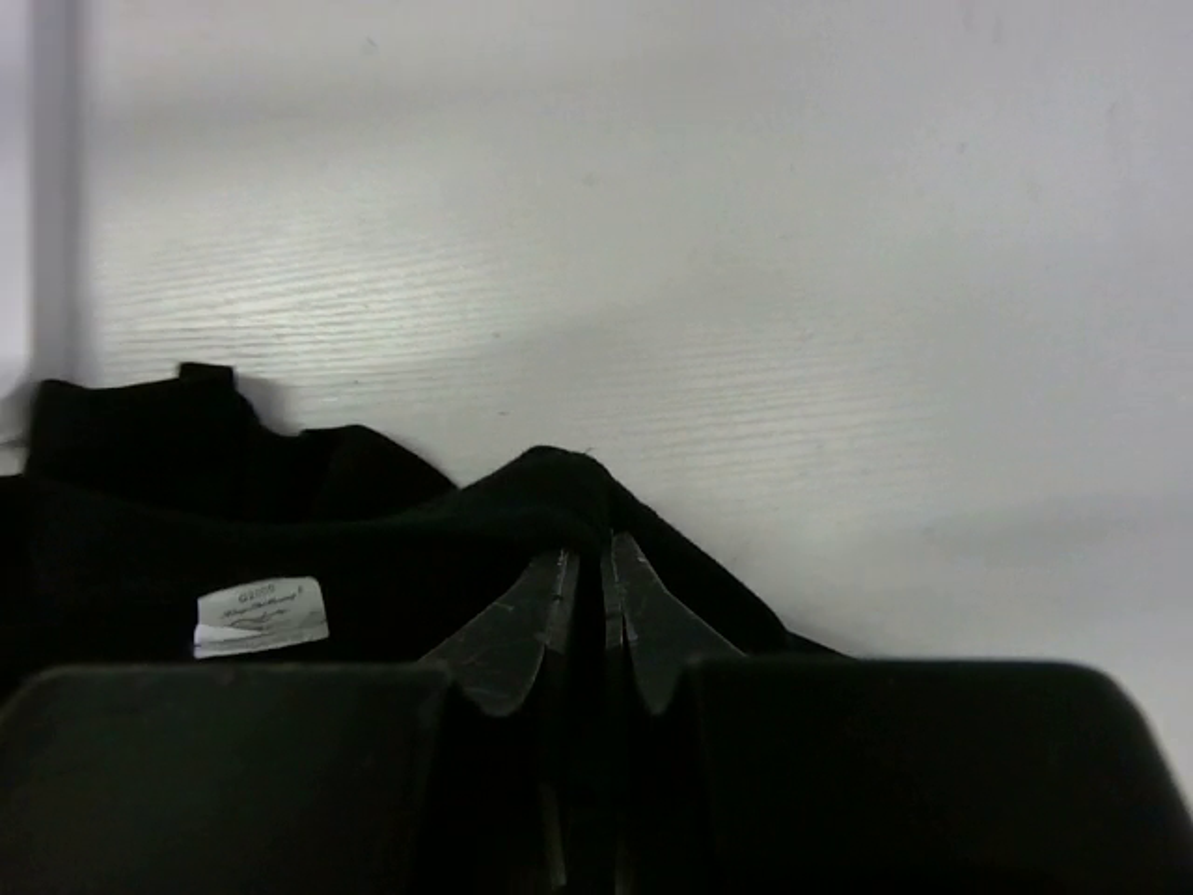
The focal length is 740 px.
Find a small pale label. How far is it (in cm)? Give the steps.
Pixel: (274, 614)
Opposite edges: (197, 626), (322, 605)
Size in the image = sqrt((322 - 197)^2 + (626 - 605)^2) = 127 px
Actual size: about 3.6 cm
Depth = focal length * actual size / size in the image = 740 * 3.6 / 127 = 21.0 cm
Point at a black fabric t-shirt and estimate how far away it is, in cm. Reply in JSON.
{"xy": [155, 498], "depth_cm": 21.3}
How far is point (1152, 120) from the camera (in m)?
0.254
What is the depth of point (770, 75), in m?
0.247
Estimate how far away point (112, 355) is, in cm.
23.6
